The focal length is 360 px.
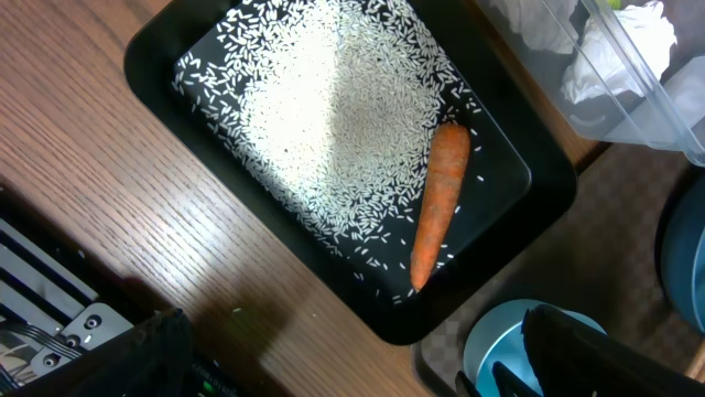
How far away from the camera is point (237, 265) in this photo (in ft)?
0.906

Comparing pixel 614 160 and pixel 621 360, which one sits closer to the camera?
pixel 621 360

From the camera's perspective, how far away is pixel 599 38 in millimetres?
192

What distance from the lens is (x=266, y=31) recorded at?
0.803 ft

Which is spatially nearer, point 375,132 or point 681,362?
point 375,132

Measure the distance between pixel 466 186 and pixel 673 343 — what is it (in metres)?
0.276

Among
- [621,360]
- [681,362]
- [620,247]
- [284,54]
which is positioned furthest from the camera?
[681,362]

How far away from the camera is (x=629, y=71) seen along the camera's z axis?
0.625 feet

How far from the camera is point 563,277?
1.035 ft

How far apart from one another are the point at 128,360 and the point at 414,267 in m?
0.230

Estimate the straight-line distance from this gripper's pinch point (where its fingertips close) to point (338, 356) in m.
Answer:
0.231

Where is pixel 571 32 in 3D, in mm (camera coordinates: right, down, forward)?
(126, -97, 207)

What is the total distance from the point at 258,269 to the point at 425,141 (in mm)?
163

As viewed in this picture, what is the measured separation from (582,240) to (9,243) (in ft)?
1.424

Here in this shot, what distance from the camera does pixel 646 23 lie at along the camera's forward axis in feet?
0.861

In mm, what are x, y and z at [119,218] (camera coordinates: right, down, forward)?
(-171, 14, 257)

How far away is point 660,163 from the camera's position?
309mm

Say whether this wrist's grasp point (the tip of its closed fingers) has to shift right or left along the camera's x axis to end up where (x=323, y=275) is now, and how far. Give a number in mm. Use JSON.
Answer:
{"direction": "left", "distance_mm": 22}

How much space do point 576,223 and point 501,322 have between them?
0.111 m

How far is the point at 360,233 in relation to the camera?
28.2 centimetres

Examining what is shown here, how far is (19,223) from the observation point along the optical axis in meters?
0.239

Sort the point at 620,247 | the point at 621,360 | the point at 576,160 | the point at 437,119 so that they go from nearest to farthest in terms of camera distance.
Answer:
the point at 621,360, the point at 437,119, the point at 576,160, the point at 620,247

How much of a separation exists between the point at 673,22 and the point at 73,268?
0.485 m

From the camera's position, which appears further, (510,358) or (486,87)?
(510,358)

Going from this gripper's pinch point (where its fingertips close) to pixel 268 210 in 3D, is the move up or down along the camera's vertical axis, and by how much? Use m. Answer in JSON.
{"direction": "up", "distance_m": 0.026}

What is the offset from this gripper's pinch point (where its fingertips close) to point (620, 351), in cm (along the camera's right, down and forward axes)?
(5.1, -0.5, -2.9)

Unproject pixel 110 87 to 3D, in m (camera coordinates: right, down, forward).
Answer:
(-0.166, -0.076, 0.241)
